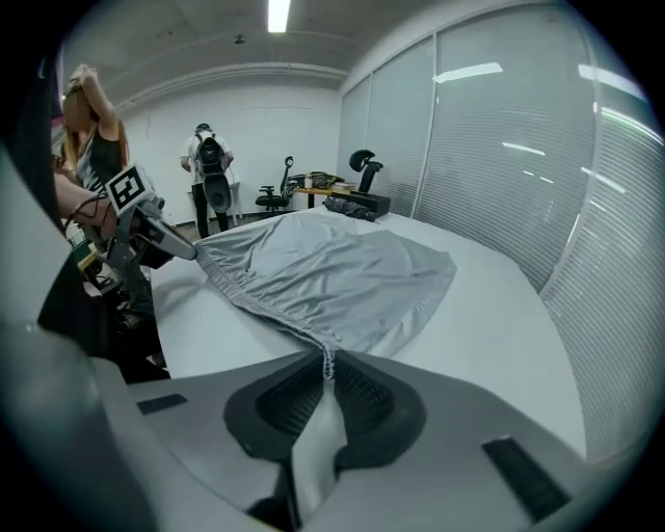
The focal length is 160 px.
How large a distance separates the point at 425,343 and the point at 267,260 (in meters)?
0.304

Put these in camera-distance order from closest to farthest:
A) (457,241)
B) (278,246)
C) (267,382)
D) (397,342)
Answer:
(267,382) → (397,342) → (278,246) → (457,241)

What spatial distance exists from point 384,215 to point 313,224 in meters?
0.430

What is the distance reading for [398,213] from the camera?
142.5 centimetres

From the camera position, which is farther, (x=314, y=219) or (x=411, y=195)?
(x=411, y=195)

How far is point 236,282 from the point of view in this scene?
0.227 metres

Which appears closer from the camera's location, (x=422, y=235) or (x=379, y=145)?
(x=422, y=235)

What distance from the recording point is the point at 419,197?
1151 millimetres

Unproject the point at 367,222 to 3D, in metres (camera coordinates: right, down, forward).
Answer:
(0.133, -0.194, 0.602)

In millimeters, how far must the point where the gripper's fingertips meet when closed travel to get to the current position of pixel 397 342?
121

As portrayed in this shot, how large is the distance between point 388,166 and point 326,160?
5.551ft

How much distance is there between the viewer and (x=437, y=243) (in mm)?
499

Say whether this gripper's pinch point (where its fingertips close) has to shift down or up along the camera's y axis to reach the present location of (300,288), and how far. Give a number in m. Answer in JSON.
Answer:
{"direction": "up", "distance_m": 0.028}

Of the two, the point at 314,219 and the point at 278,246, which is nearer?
the point at 278,246

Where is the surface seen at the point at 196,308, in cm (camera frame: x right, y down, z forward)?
(-21.5, 5.7, 19.8)

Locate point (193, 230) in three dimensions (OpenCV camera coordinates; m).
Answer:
(-2.516, -0.747, 2.234)

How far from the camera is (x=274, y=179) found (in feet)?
8.513

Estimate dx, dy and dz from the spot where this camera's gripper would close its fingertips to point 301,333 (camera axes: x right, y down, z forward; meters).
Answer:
(-0.027, 0.012, 0.053)

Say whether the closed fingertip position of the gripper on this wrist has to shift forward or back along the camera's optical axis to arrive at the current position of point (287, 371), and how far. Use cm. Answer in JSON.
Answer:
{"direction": "back", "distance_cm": 3.1}

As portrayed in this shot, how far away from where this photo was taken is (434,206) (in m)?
1.026

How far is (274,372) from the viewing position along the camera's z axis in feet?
0.239

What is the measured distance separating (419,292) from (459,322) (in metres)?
0.088

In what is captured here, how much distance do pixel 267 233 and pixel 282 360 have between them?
39.4cm

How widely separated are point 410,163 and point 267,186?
7.934ft

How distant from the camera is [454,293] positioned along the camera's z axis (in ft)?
0.890

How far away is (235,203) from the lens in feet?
8.541

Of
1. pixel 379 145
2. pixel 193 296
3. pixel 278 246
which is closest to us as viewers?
pixel 193 296
